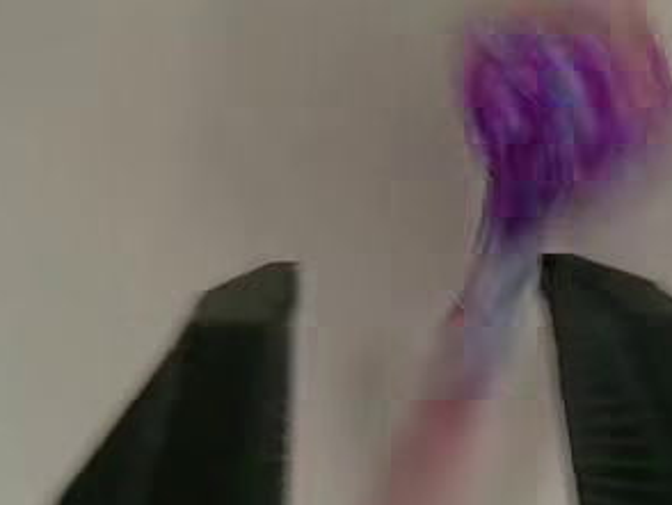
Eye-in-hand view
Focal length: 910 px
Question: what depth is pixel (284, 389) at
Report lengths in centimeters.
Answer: Its depth is about 8.2 cm.

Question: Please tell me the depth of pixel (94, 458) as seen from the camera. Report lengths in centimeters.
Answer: Somewhere near 7.1 cm.

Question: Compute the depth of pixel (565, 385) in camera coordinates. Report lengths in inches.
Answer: About 3.6 in from the camera.

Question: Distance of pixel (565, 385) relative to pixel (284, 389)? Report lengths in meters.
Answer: ~0.030 m

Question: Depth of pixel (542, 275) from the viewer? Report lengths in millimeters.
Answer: It's 89 mm away.

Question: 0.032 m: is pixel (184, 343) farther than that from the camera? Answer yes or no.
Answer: Yes

